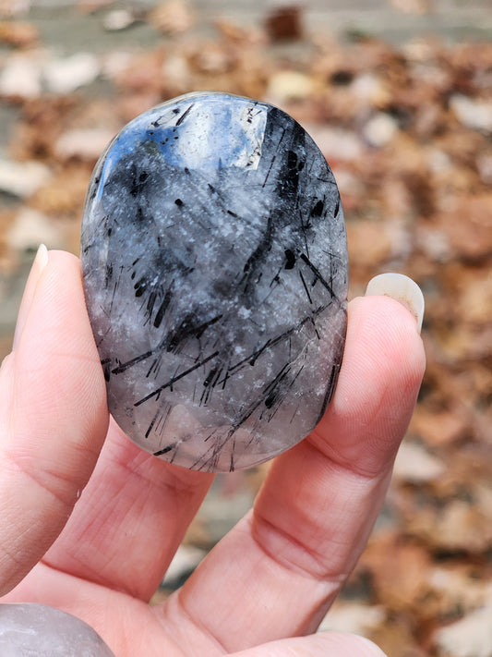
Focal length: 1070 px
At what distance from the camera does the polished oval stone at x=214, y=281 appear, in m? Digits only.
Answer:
0.17
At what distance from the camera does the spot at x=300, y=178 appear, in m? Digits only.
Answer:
0.17
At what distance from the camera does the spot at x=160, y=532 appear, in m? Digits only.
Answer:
0.20
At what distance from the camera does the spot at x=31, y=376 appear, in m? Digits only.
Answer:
0.16
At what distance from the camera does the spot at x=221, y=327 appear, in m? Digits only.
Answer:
0.17
